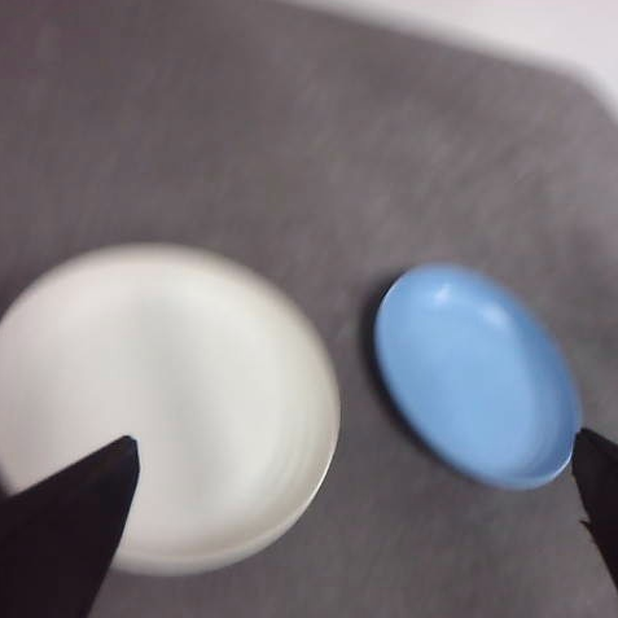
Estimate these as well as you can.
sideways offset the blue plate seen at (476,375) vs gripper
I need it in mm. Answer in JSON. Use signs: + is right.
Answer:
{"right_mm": 101}
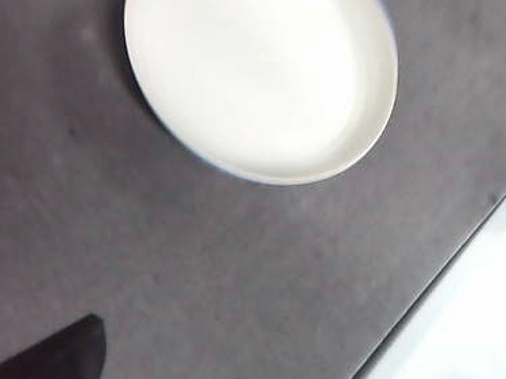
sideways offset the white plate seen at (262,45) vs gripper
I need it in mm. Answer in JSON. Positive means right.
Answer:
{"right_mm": -55}
